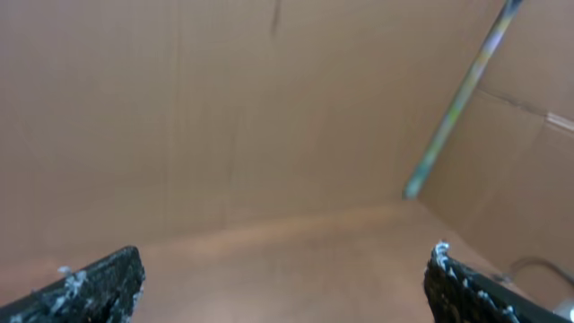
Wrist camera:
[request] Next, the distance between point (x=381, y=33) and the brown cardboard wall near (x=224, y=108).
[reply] Roughly 0.397 meters.
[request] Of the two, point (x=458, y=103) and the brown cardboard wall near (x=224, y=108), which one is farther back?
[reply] Point (x=458, y=103).
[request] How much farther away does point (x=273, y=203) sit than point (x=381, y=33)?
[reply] Roughly 0.163 meters.
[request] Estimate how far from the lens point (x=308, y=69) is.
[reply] Roughly 0.649 meters.
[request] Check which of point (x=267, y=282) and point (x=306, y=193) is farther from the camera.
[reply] Point (x=306, y=193).
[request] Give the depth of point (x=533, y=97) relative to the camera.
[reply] Roughly 0.769 meters.
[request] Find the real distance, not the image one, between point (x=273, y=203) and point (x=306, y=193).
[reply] Roughly 0.106 meters.
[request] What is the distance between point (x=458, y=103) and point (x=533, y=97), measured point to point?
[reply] Roughly 0.197 meters.
